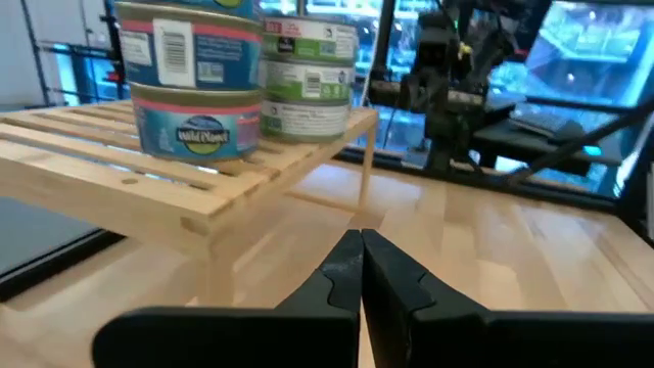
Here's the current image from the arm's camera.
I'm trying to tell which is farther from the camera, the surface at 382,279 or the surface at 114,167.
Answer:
the surface at 114,167
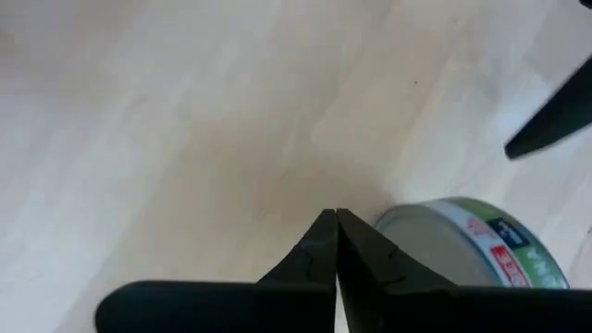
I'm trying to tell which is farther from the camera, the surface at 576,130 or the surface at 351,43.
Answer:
the surface at 351,43
